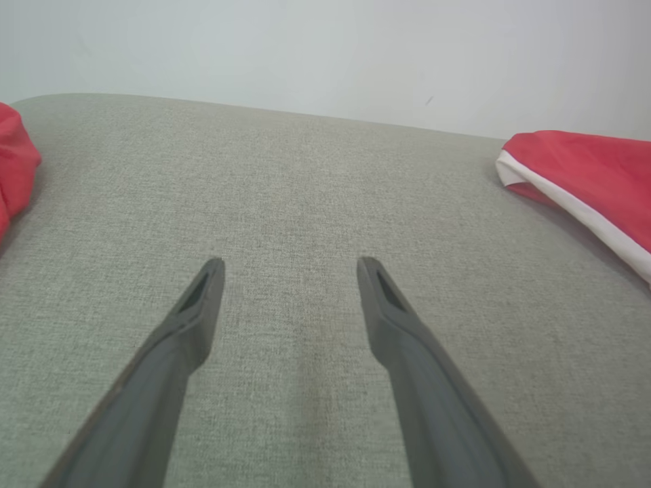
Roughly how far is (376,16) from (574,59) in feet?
1.173

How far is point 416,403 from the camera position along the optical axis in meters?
0.068

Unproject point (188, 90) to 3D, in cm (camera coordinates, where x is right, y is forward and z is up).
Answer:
(-24.3, 56.7, 27.5)

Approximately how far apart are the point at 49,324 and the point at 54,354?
0.018 metres

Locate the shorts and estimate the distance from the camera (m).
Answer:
[612,196], 0.267 m

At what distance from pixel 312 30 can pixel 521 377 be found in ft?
1.854

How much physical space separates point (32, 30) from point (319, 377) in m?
0.712

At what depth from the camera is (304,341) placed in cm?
16.6

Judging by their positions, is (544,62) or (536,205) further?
(544,62)

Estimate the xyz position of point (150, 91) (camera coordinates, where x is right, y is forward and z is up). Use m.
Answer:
(-0.310, 0.556, 0.274)

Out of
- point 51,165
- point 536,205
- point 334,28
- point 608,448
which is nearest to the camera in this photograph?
point 608,448

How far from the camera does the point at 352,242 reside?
22.3cm

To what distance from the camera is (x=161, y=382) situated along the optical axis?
63 mm

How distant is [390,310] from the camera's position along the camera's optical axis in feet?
0.279

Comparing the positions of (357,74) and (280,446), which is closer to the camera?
(280,446)

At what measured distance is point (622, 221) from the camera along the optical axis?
9.93 inches

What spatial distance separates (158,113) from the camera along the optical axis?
1.106ft

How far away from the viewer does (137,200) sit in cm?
21.4
